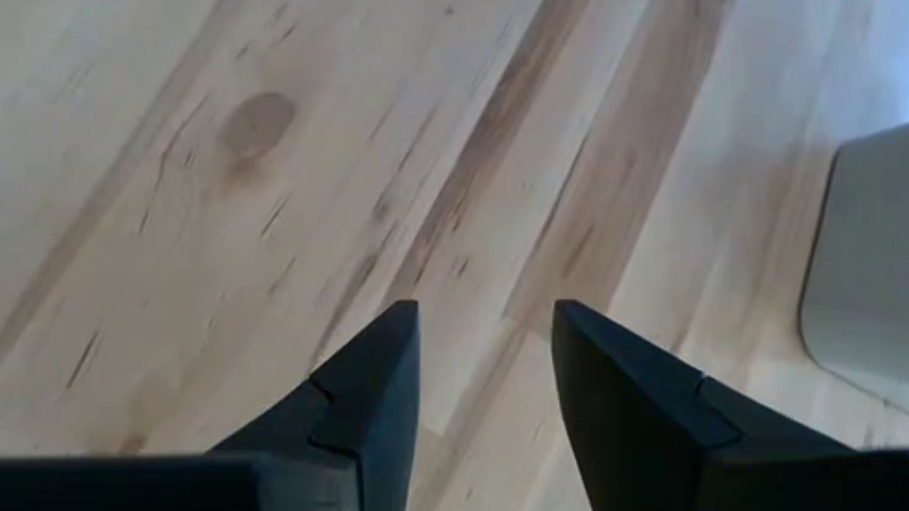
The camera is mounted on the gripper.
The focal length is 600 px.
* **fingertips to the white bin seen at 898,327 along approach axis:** 4.9 in
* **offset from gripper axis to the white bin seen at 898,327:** 7.2 in to the right and 2.9 in down
